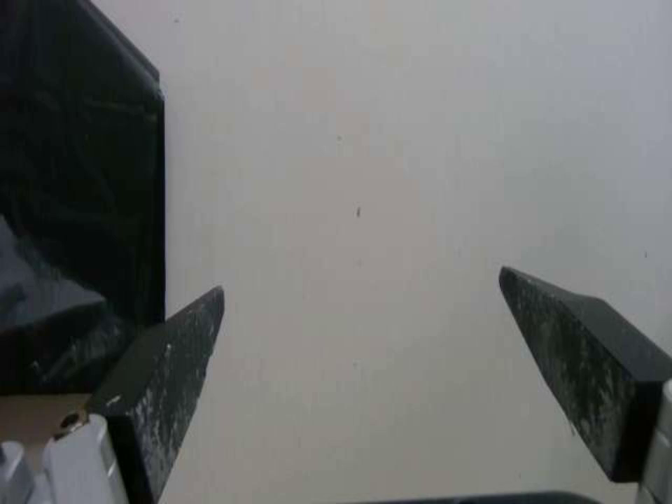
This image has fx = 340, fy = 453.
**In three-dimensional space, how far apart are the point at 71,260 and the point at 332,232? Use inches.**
They're about 11.9in apart.

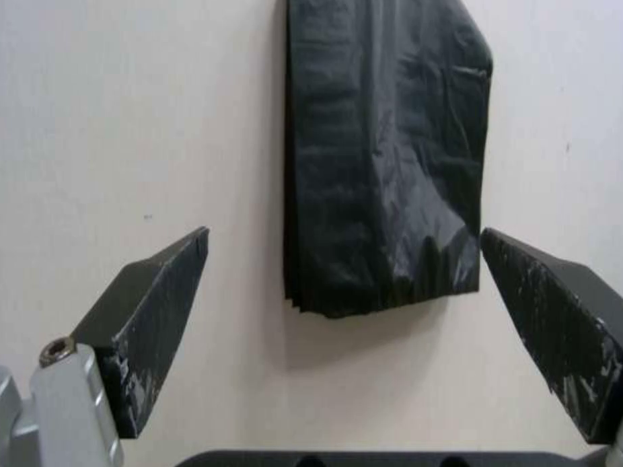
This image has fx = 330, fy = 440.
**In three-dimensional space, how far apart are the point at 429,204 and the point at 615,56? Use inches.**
They're about 19.9in apart.

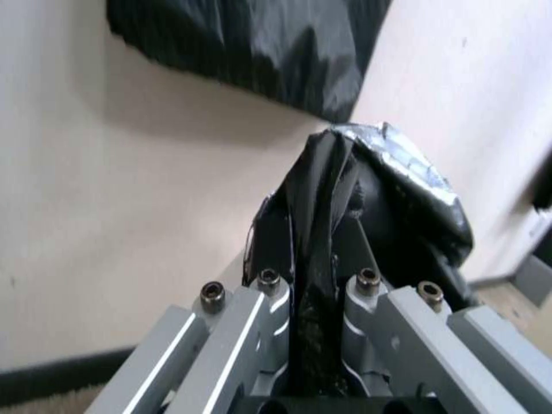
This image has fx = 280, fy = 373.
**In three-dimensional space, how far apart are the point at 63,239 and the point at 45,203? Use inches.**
They're about 1.5in apart.

